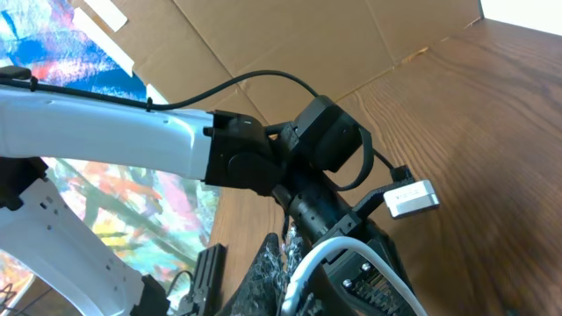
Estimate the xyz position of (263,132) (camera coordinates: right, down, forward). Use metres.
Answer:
(-0.015, -0.025, 0.297)

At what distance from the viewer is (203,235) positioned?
45.30 inches

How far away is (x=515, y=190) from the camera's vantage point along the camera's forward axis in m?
0.353

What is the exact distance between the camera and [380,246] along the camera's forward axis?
0.239 metres

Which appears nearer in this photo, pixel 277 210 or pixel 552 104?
pixel 552 104

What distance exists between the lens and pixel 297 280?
6.8 cm

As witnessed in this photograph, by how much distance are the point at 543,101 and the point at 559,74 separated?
6.5 cm

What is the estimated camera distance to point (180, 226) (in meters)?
1.123

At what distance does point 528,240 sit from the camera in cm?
30.9

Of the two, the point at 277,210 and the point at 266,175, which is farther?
the point at 277,210

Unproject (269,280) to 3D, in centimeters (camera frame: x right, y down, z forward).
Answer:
(-0.2, 3.0, 6.9)

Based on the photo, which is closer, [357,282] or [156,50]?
[357,282]

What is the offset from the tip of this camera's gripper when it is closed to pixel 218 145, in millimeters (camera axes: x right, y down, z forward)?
(-54, -45, 162)

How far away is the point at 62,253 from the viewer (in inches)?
11.56

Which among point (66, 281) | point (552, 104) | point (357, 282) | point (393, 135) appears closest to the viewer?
point (357, 282)

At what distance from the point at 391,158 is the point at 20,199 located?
0.519m

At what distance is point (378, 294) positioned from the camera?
0.730 feet

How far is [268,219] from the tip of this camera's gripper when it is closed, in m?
0.519

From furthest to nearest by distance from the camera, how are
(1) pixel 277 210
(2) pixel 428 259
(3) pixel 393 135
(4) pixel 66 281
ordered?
(1) pixel 277 210 → (3) pixel 393 135 → (2) pixel 428 259 → (4) pixel 66 281

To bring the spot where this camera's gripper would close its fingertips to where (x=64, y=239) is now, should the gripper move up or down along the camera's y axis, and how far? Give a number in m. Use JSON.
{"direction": "down", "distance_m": 0.052}

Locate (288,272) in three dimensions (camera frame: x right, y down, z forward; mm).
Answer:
(3, 29, 72)

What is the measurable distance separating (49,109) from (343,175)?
46.8 centimetres

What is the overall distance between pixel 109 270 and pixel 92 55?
0.652 meters

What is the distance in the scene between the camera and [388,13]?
68.3 centimetres

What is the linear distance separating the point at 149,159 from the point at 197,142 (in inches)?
1.76

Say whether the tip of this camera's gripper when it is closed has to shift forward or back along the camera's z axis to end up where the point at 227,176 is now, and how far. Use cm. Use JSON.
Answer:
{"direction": "forward", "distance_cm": 17.6}

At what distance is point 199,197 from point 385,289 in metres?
0.899
